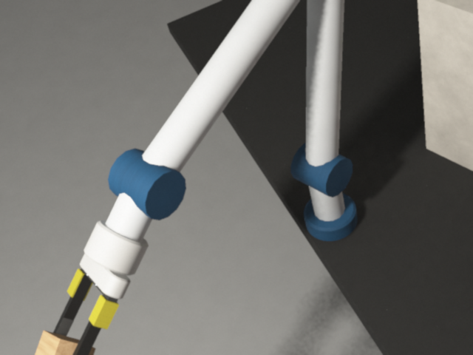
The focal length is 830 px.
farther object (the surface at (202, 43) | the surface at (353, 211)): the surface at (202, 43)
depth at the surface at (19, 351): 7.2 feet
the surface at (281, 289) or the surface at (281, 8) in front: the surface at (281, 8)
the surface at (135, 312) z-depth: 7.2 feet
